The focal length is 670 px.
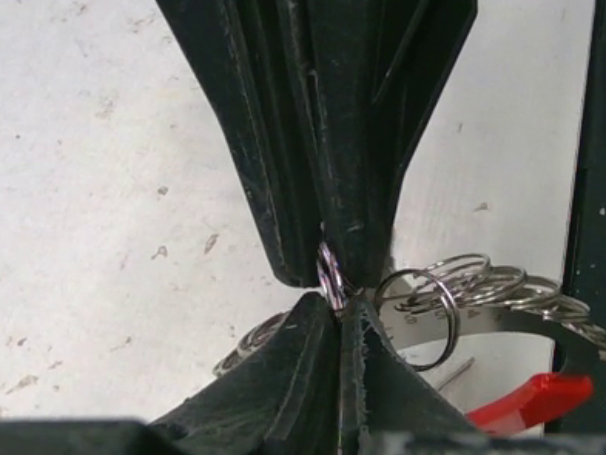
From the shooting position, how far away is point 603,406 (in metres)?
0.233

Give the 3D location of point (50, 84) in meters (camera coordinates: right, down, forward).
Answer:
(-0.148, -0.084, 0.406)

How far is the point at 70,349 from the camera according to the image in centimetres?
29.6

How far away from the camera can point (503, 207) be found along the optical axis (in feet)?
0.958

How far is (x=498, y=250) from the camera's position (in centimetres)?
28.0

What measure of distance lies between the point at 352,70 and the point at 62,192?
0.264 m

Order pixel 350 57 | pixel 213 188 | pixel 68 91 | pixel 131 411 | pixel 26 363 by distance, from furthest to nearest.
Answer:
pixel 68 91 > pixel 213 188 > pixel 26 363 > pixel 131 411 > pixel 350 57

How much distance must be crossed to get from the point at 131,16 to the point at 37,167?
124 mm

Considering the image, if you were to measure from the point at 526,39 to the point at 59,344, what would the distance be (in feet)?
0.908

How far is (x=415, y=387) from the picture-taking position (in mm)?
90

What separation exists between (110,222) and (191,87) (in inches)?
3.74

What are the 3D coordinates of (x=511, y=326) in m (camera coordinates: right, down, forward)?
(0.051, 0.024, 0.160)

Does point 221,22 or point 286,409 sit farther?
point 221,22

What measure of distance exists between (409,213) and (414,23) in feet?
0.536

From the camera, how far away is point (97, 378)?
0.285m

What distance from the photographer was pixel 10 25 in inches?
17.75

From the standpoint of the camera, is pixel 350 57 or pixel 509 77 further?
pixel 509 77

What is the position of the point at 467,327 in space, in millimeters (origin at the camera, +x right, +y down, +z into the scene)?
(40, 24, 158)

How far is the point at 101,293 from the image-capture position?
0.310 m

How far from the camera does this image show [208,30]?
0.424 feet

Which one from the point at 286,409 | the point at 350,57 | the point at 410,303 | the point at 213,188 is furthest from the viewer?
the point at 213,188

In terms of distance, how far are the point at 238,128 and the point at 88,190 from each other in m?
0.232

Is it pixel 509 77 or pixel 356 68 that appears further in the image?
pixel 509 77
